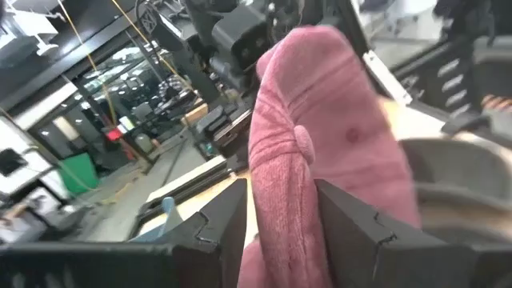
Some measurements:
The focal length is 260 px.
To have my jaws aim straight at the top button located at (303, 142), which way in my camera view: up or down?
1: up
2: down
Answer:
1
